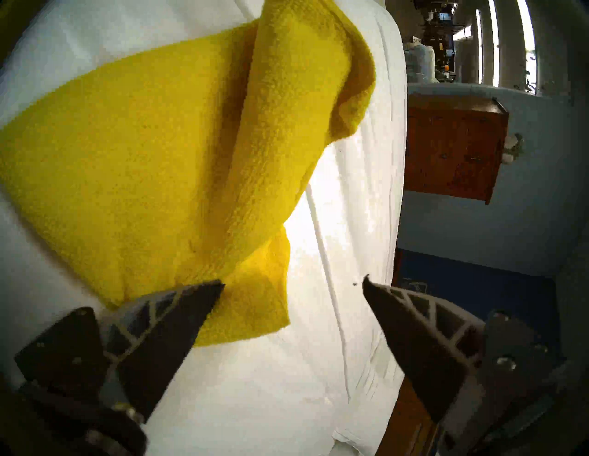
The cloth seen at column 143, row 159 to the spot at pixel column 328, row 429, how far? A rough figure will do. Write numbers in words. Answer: Seventy-five centimetres.
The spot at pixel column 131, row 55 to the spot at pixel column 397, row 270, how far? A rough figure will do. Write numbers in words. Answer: Two hundred thirty-nine centimetres.
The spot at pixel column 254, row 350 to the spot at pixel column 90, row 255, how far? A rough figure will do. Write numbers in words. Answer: Fourteen centimetres.
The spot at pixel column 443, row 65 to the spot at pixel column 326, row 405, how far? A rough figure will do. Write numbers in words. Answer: Six hundred thirty-one centimetres.
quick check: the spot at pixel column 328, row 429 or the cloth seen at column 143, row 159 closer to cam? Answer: The cloth seen at column 143, row 159.
